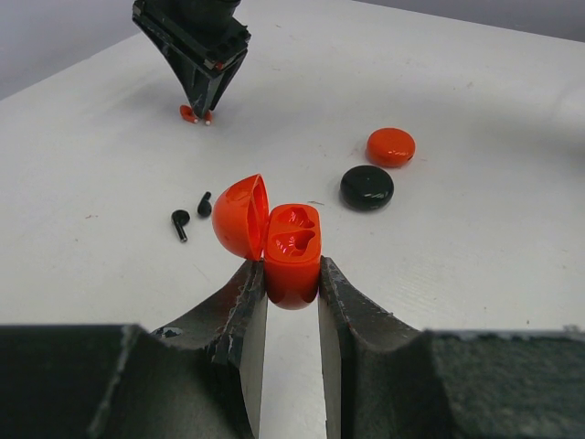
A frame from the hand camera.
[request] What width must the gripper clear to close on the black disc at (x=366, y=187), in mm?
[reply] Around 48 millimetres.
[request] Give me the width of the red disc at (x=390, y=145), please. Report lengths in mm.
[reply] Around 47 millimetres.
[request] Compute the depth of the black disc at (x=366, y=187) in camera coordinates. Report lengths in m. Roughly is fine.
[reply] Around 0.32 metres.
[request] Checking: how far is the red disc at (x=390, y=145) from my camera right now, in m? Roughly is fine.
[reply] Around 0.36 metres.
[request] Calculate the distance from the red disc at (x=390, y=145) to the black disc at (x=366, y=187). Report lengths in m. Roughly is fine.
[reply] Around 0.07 metres.
